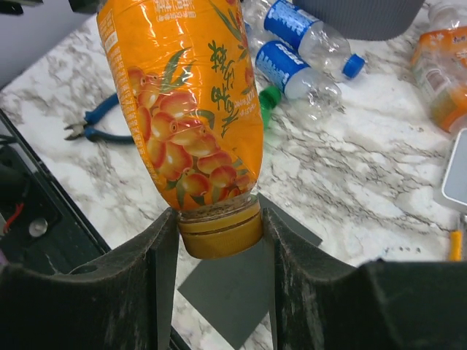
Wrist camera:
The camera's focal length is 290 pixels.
Prompt: Not the length, the width: how wide is the blue label @ column 276, row 61?
Response: Somewhere near 4.8 cm.

Prompt: In this picture, how far from the camera is the green bottle @ column 270, row 96?
Response: Roughly 42.1 cm.

Prompt: How far into the scene is the orange bottle @ column 179, row 58, counting from the camera?
Response: It's roughly 10.1 cm from the lens.

